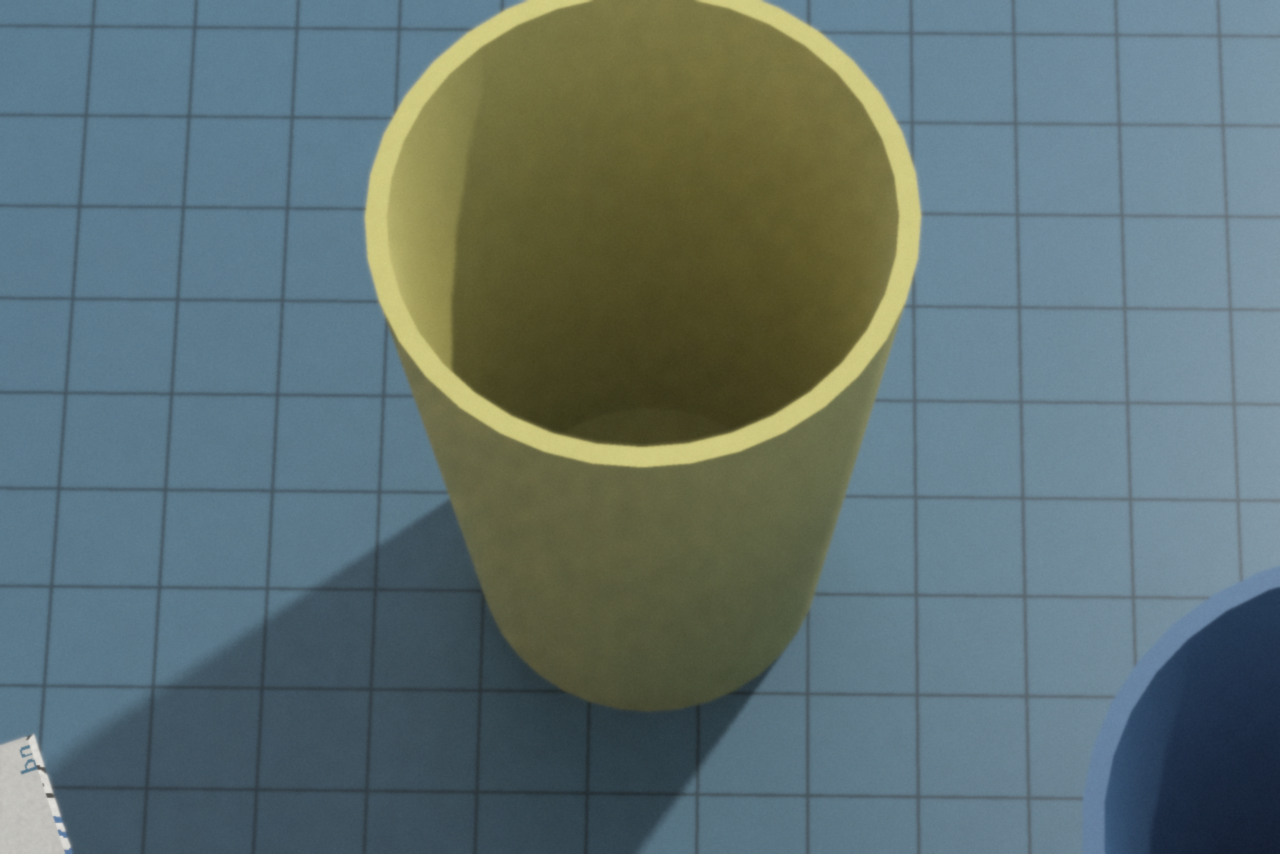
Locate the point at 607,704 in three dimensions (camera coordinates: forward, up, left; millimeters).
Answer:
(788, -43, 5)

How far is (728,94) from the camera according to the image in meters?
0.730

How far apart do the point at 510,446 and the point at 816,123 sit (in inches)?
2.83

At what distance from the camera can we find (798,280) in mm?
756

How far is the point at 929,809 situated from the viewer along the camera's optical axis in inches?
30.73

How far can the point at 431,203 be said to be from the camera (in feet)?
2.372

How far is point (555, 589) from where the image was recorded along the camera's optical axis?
29.16 inches

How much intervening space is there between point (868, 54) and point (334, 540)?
0.407 feet

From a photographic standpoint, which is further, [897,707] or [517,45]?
[897,707]

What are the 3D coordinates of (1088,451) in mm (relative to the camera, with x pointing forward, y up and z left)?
(807, -4, -72)

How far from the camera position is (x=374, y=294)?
0.821 metres

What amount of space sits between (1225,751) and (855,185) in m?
0.100

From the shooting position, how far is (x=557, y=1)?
714mm

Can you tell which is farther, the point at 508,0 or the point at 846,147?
the point at 508,0

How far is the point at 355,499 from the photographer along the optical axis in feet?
2.641

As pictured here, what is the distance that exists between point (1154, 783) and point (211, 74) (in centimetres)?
21.6

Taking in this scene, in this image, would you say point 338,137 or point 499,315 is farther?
point 338,137
